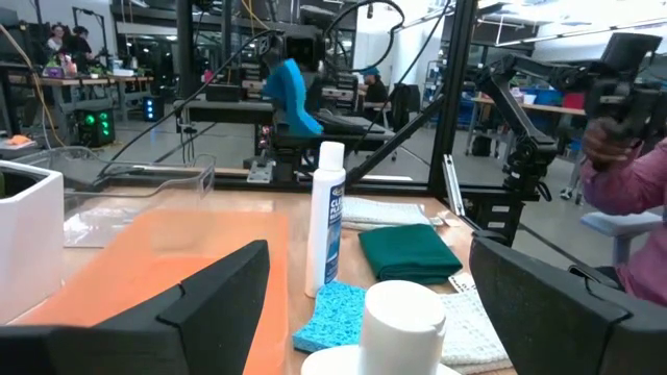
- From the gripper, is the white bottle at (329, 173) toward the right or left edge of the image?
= left
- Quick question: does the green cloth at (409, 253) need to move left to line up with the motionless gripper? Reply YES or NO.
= YES
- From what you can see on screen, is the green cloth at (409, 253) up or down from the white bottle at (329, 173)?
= down
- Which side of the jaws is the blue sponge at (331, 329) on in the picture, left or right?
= left
